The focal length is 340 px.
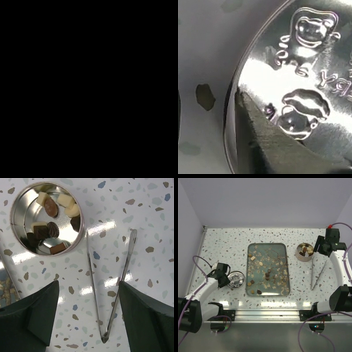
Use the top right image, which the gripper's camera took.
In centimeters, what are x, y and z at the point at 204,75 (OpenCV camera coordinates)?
(-2.7, -0.5, 15.3)

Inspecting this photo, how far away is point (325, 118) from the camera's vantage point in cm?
17.2

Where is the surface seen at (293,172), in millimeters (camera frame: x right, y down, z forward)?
(5, 16, 69)

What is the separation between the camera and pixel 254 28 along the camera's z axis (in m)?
0.147

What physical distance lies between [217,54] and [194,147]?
0.049m

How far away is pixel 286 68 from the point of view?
0.157 meters

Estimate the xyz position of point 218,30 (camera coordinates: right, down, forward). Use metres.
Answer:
(-0.020, -0.024, 0.144)

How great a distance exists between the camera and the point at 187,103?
6.20 inches

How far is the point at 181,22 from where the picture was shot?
140 mm

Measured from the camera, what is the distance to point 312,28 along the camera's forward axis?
0.151 metres

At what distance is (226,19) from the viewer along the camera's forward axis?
143mm

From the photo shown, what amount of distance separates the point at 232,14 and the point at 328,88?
5.7 cm

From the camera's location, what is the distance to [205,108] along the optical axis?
6.30 inches

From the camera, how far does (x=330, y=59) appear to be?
159 mm

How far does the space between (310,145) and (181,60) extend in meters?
0.077
